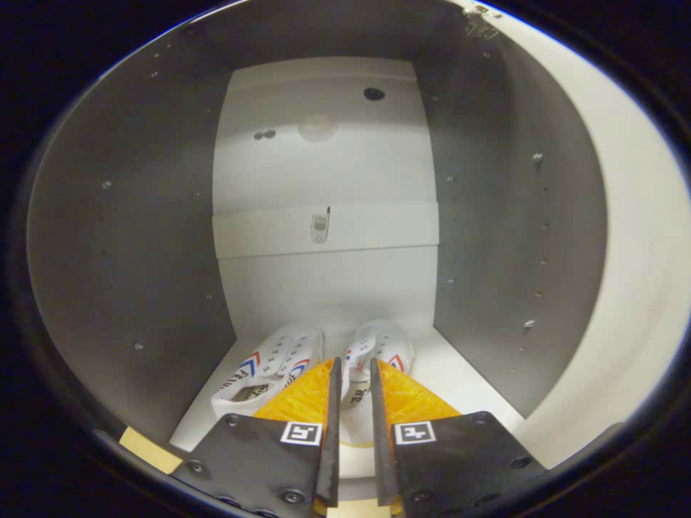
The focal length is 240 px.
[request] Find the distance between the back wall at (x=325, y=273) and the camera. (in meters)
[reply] It's roughly 0.33 m from the lens.
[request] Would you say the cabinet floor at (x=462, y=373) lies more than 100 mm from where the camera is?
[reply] yes
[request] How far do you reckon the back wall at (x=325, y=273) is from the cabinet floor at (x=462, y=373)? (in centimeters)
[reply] Roughly 24 cm.
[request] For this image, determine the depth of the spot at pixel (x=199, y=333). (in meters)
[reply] Looks like 0.23 m.
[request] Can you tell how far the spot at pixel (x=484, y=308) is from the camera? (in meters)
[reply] 0.22 m or so.
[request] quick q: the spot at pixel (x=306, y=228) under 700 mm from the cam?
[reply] yes
